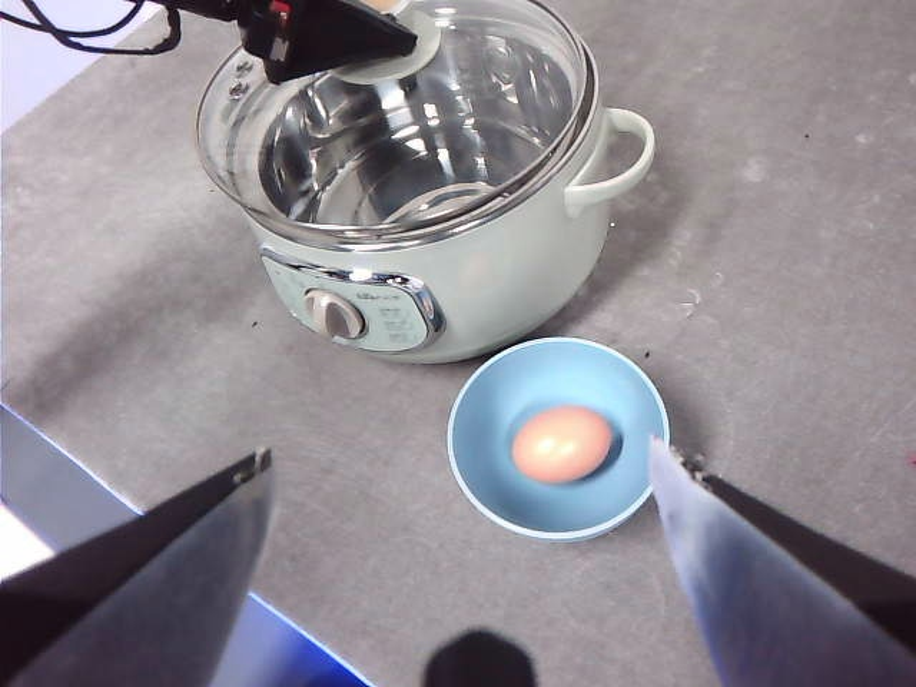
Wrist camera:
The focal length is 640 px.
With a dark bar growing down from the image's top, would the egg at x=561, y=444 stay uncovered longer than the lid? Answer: Yes.
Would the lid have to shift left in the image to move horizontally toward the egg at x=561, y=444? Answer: No.
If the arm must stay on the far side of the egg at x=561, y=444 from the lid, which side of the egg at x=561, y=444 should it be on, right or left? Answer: Right.
